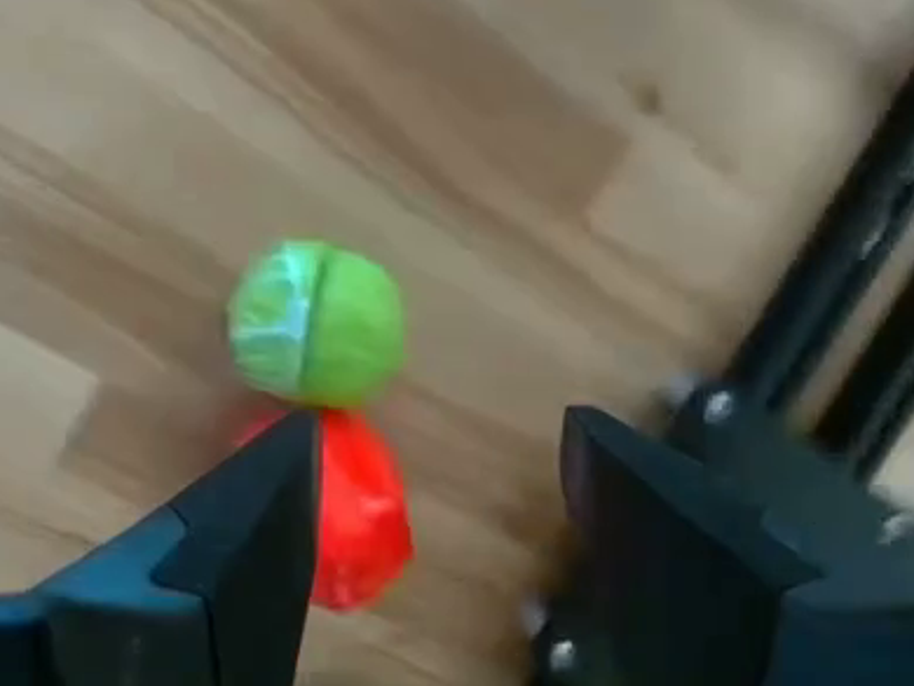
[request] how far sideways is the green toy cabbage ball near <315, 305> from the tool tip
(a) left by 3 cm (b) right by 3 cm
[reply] (a)
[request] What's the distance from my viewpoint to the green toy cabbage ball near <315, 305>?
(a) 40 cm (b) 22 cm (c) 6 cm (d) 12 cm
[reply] (b)
